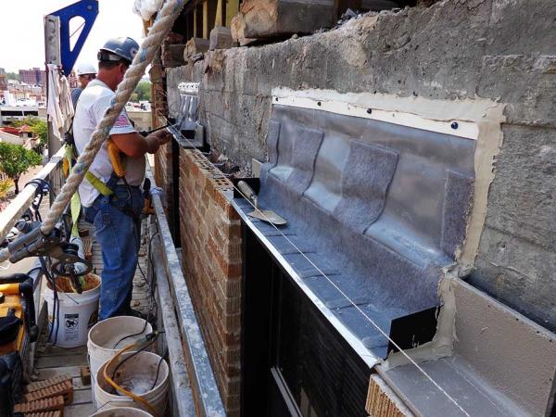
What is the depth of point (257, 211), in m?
1.928
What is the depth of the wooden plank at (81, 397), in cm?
362.9
